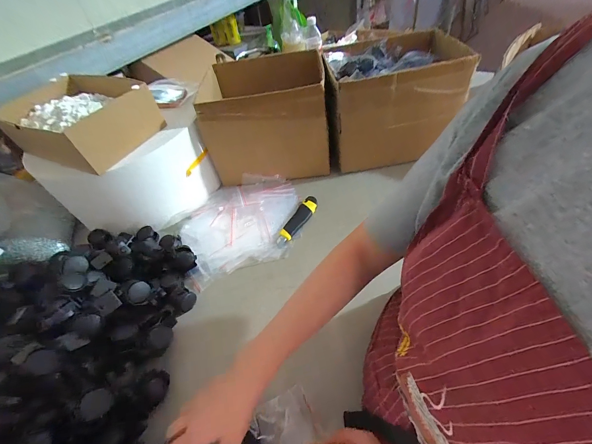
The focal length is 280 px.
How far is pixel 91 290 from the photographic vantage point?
19.90 inches

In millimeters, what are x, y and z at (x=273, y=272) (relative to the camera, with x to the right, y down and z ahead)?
(-47, 108, 604)

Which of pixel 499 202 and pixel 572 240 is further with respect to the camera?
pixel 499 202

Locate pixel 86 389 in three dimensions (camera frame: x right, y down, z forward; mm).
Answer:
(-294, 235, 396)

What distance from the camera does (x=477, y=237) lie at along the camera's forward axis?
21.8 centimetres

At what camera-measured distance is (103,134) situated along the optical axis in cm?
62.1

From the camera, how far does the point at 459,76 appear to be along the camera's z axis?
629 mm

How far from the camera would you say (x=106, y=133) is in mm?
622

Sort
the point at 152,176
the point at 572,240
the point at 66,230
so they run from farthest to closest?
the point at 66,230 → the point at 152,176 → the point at 572,240

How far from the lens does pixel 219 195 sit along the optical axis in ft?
2.529

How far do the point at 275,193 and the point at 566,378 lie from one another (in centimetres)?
66.4

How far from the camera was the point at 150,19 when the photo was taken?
85.9cm

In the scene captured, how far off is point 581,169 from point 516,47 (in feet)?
3.185

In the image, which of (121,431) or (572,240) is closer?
(572,240)

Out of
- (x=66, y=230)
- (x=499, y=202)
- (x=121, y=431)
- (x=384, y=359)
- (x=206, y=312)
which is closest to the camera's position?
(x=499, y=202)

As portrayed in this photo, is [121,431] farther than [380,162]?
No

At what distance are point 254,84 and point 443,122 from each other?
521mm

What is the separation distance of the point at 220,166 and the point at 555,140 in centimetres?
68.3

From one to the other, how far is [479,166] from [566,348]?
132mm

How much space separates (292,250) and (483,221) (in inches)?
17.71

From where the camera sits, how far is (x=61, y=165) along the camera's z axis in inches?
24.98

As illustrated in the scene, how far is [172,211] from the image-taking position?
0.723m

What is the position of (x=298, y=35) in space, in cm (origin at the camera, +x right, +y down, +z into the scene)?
(0.9, -77.1, 116.2)
